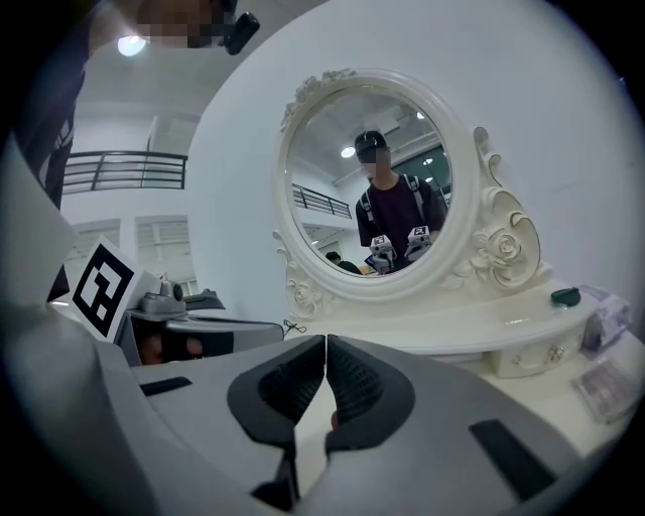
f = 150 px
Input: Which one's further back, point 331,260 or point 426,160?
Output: Point 331,260 is farther.
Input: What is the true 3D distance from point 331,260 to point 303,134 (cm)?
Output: Roughly 43.6 centimeters.
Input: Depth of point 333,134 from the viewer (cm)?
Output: I'd say 38.0 centimeters.
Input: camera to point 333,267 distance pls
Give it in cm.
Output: Roughly 42.3 centimeters.
